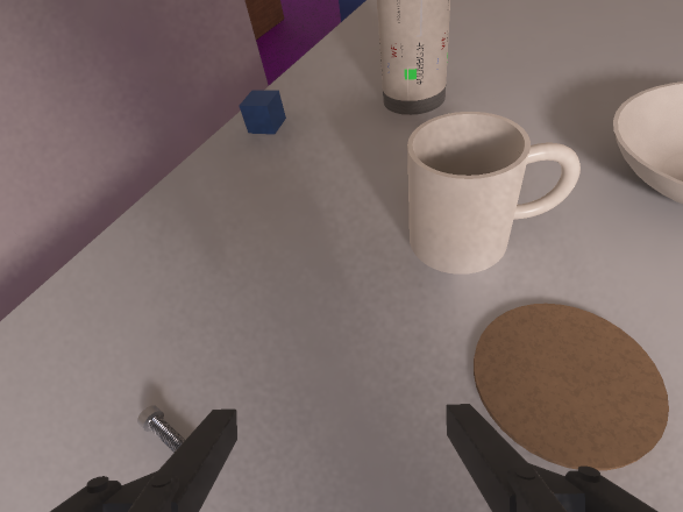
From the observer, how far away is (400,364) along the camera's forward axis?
236 mm

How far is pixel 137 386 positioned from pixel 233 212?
0.157 metres

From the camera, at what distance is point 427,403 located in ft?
0.719

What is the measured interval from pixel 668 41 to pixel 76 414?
0.629 m

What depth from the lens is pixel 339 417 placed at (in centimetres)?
22.1

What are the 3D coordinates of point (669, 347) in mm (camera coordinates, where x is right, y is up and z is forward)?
(176, -49, 222)

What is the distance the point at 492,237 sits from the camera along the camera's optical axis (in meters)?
0.251

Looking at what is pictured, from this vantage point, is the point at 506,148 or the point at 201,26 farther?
the point at 201,26

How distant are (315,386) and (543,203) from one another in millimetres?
186

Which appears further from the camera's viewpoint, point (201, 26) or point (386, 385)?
point (201, 26)

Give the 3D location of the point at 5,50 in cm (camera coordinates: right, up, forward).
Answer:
(-42.9, 26.2, 51.9)

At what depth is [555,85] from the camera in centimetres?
41.2

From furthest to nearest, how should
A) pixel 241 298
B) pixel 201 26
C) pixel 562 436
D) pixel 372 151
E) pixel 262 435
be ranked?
pixel 201 26
pixel 372 151
pixel 241 298
pixel 262 435
pixel 562 436

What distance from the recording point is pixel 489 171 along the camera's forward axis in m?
0.278

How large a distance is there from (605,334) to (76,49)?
0.730 meters

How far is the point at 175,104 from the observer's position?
2.515 ft

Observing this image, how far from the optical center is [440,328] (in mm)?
248
